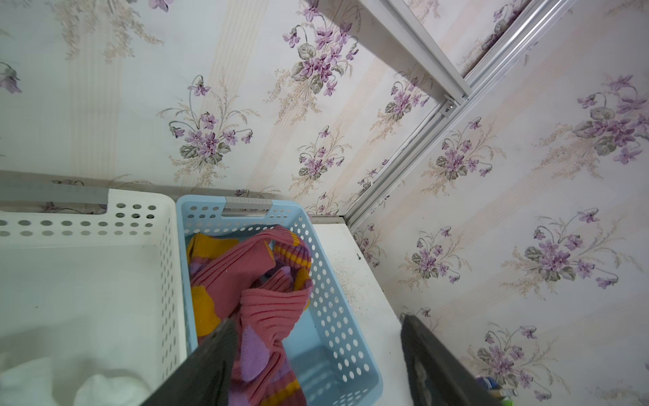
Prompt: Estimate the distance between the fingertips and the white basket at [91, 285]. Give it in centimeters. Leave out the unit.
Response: 31.0

